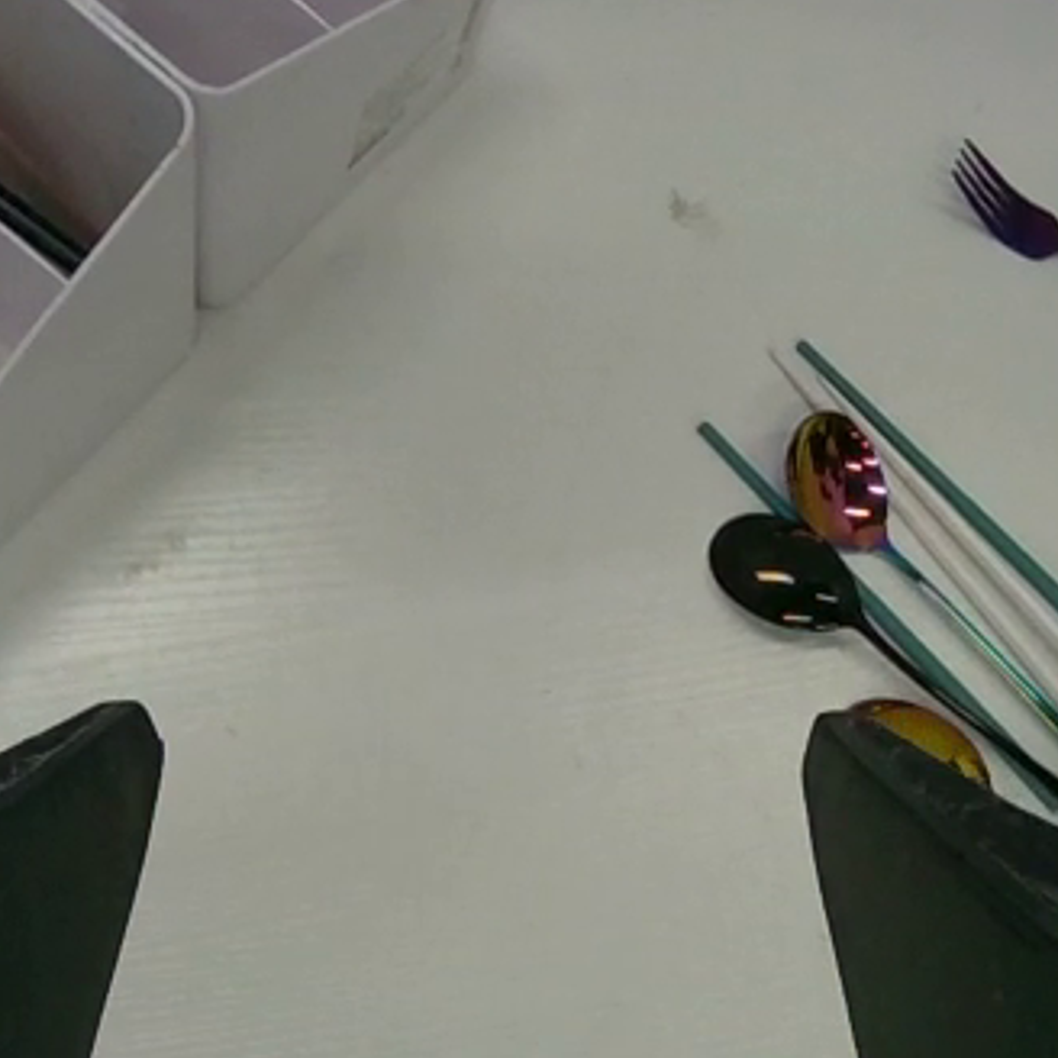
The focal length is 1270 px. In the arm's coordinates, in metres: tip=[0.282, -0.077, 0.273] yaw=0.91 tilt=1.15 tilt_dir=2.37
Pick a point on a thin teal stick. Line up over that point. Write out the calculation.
Thin teal stick: pixel (1001, 540)
Spot straight below the gripper: (316, 847)
Gap right in the image: about 0.243 m
Gap up in the image: about 0.113 m
Image right, in the arm's axes = (cos(yaw), sin(yaw)) = (cos(0.91), sin(0.91)) = (0.614, 0.790)
Image up, in the arm's axes = (-sin(yaw), cos(yaw)) = (-0.790, 0.614)
Move = gap right * image right + gap up * image up = 0.243 * (0.614, 0.790) + 0.113 * (-0.790, 0.614) = (0.060, 0.261) m
New position = tip + move = (0.282, -0.077) + (0.060, 0.261) = (0.342, 0.184) m
Distance to move = sqrt(0.060^2 + 0.261^2) = 0.268 m
Lined up to begin with (within 0.02 m)? 0.268 >= 0.02, so no
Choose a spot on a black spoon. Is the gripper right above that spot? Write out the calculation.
Black spoon: pixel (772, 562)
Spot straight below the gripper: (316, 847)
Gap right in the image: about 0.148 m
Gap up in the image: about 0.096 m
Image right, in the arm's axes = (cos(yaw), sin(yaw)) = (cos(0.91), sin(0.91)) = (0.614, 0.790)
Image up, in the arm's axes = (-sin(yaw), cos(yaw)) = (-0.790, 0.614)
Move = gap right * image right + gap up * image up = 0.148 * (0.614, 0.790) + 0.096 * (-0.790, 0.614) = (0.015, 0.176) m
New position = tip + move = (0.282, -0.077) + (0.015, 0.176) = (0.297, 0.099) m
Distance to move = sqrt(0.015^2 + 0.176^2) = 0.177 m
Lined up (within 0.02 m)? 0.177 >= 0.02, so no
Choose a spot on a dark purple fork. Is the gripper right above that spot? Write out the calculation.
Dark purple fork: pixel (1030, 230)
Spot straight below the gripper: (316, 847)
Gap right in the image: about 0.266 m
Gap up in the image: about 0.241 m
Image right, in the arm's axes = (cos(yaw), sin(yaw)) = (cos(0.91), sin(0.91)) = (0.614, 0.790)
Image up, in the arm's axes = (-sin(yaw), cos(yaw)) = (-0.790, 0.614)
Move = gap right * image right + gap up * image up = 0.266 * (0.614, 0.790) + 0.241 * (-0.790, 0.614) = (-0.027, 0.358) m
New position = tip + move = (0.282, -0.077) + (-0.027, 0.358) = (0.255, 0.281) m
Distance to move = sqrt((-0.027)^2 + 0.358^2) = 0.359 m
Lined up (within 0.02 m)? 0.359 >= 0.02, so no
